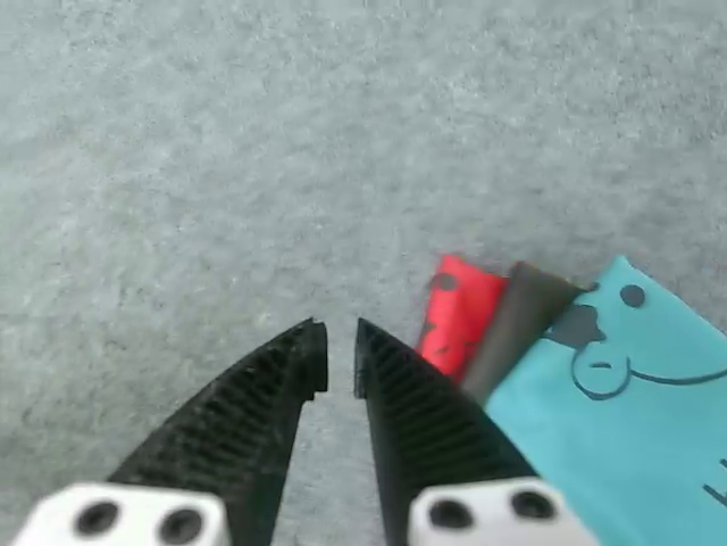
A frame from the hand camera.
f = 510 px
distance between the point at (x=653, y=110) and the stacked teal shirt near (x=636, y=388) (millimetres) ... 145
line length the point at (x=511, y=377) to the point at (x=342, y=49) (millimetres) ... 177
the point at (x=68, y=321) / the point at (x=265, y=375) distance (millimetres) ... 180
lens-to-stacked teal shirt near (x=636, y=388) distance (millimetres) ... 215
